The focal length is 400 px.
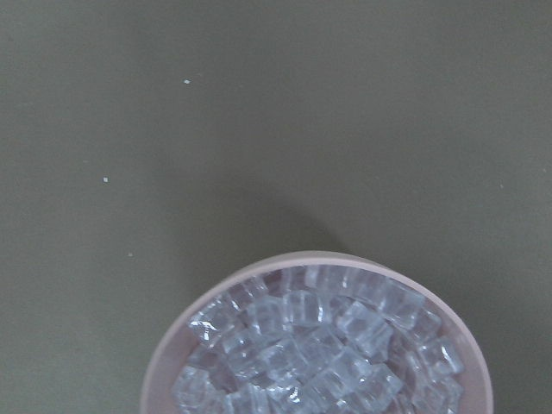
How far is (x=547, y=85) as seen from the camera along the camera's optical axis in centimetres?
28.1

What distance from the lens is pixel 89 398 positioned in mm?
337

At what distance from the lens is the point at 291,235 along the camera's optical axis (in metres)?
0.306

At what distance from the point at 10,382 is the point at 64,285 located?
10.4cm

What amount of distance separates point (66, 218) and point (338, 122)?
217mm

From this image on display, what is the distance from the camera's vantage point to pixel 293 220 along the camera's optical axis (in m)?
0.304

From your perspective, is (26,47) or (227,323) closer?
(227,323)

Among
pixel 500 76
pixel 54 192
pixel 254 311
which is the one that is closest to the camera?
pixel 254 311

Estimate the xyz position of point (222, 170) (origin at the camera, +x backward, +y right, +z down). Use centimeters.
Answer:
(-29.7, -4.0, -2.9)

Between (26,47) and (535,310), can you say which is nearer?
(26,47)

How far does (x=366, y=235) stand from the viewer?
1.001 ft

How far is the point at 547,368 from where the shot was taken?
1.065ft

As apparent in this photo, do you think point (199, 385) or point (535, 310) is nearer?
point (199, 385)

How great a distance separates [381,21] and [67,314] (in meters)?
0.325

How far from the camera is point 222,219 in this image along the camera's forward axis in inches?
12.01

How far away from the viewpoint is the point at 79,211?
306 mm

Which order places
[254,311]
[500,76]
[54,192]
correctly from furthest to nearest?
[54,192] → [500,76] → [254,311]

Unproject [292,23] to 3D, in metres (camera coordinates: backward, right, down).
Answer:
(-0.277, 0.011, -0.128)

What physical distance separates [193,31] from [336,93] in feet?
0.357

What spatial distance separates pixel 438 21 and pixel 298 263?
7.62 inches

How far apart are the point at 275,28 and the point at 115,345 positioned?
274 millimetres

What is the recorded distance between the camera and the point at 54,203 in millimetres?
305

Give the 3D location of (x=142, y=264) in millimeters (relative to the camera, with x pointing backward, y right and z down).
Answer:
(-313, -104, 43)
